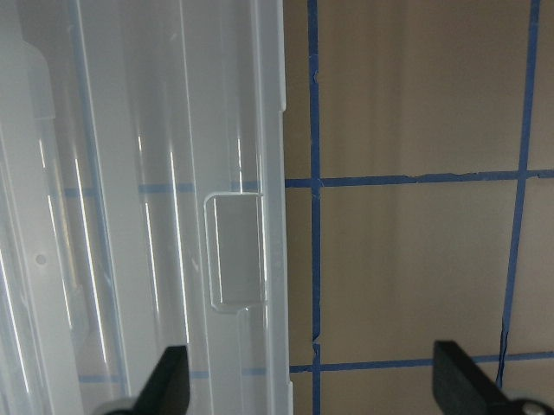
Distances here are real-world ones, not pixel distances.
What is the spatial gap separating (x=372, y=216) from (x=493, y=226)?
0.147 metres

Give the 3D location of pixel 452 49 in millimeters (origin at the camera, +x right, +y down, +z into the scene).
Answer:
(182, -166, 427)

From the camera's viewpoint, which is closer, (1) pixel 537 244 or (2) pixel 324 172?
(2) pixel 324 172

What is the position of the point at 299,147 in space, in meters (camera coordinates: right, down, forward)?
(0.020, -0.064, 0.446)

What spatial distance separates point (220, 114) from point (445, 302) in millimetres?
353

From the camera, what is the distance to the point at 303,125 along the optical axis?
44.0 centimetres

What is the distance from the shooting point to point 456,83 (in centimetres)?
43.5

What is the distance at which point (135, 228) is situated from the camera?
461mm

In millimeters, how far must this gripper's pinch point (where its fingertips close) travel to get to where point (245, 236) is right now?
301

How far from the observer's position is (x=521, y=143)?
0.453 meters

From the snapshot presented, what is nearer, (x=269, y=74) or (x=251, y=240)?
(x=269, y=74)

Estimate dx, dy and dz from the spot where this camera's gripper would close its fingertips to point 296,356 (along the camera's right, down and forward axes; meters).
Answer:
(0.007, 0.133, 0.348)

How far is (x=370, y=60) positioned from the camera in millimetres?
426

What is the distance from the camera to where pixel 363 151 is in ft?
1.473

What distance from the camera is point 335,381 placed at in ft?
1.699

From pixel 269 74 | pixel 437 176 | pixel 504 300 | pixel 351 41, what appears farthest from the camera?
pixel 504 300

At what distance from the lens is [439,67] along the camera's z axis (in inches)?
16.94

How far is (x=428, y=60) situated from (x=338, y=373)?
0.393 m

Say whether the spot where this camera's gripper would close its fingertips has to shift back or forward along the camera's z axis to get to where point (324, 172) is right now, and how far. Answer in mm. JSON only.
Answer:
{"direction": "forward", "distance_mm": 293}

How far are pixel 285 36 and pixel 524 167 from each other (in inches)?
12.15

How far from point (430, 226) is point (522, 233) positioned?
113 mm

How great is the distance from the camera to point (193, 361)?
19.67 inches

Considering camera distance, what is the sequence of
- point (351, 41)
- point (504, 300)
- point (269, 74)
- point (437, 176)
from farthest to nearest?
point (504, 300) > point (437, 176) > point (351, 41) > point (269, 74)

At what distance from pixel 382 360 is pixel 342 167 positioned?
0.842 ft

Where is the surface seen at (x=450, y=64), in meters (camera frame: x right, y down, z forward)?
(0.181, -0.151, 0.430)

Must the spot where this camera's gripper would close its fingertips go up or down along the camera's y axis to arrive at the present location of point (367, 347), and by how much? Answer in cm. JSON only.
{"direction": "down", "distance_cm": 12.2}
